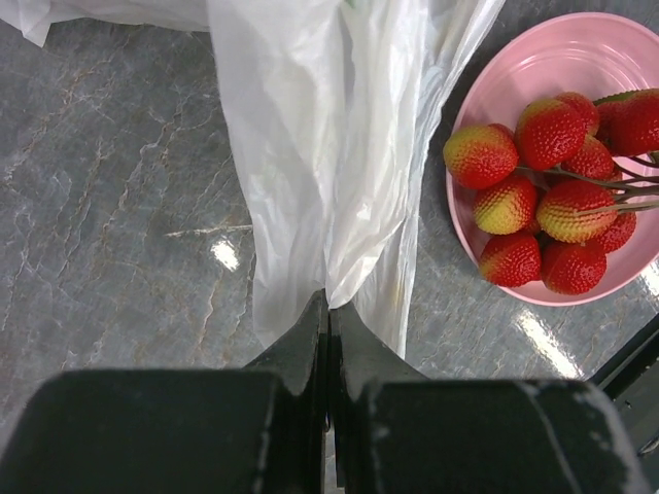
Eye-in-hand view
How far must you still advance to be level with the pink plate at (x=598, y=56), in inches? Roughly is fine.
8 in
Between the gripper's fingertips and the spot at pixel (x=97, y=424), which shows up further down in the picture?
The spot at pixel (x=97, y=424)
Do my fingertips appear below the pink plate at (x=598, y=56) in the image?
Yes
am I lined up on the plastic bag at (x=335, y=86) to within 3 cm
No
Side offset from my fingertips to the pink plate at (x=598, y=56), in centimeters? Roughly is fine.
19 cm to the right
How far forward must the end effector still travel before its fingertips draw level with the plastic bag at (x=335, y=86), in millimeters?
59 mm
